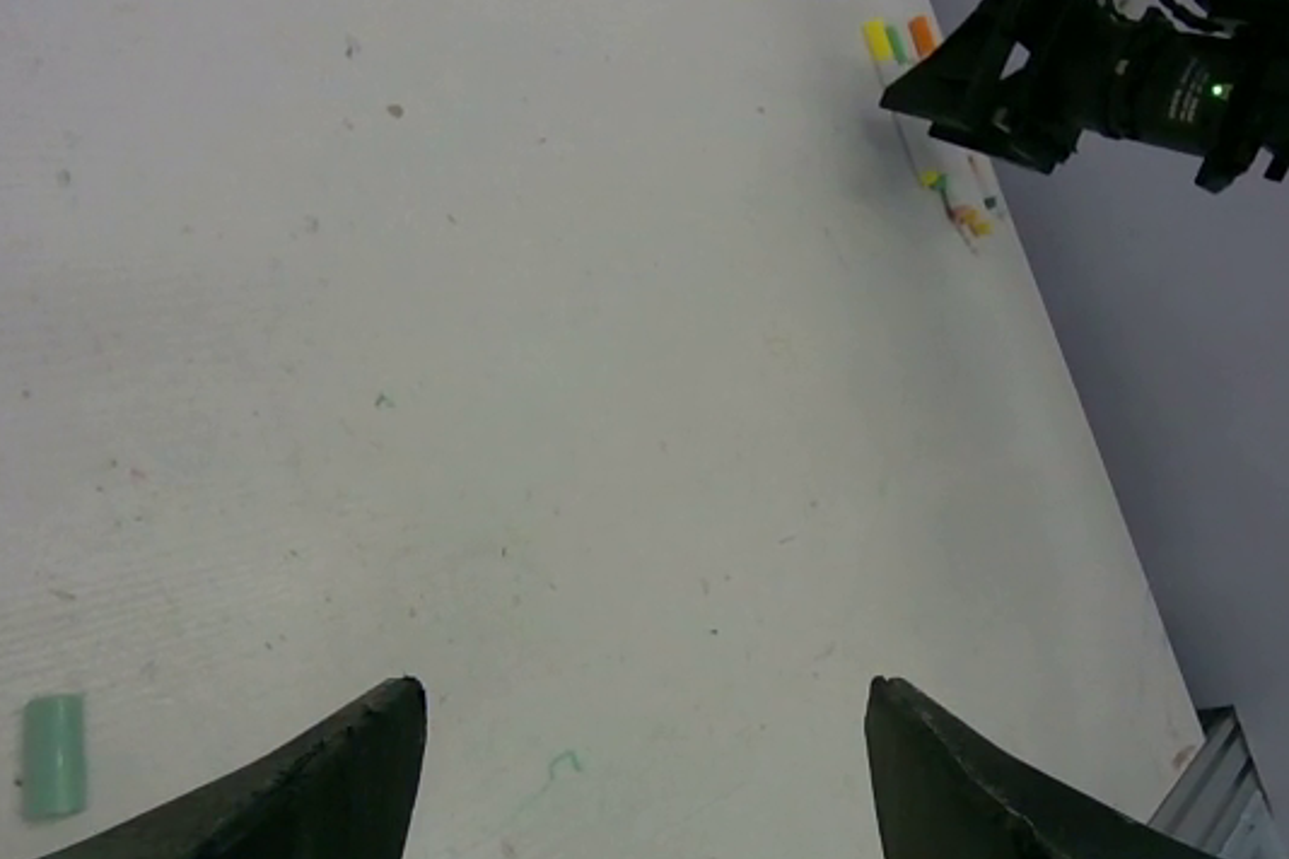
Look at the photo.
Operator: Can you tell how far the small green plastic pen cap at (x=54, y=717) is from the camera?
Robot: 24.2 cm
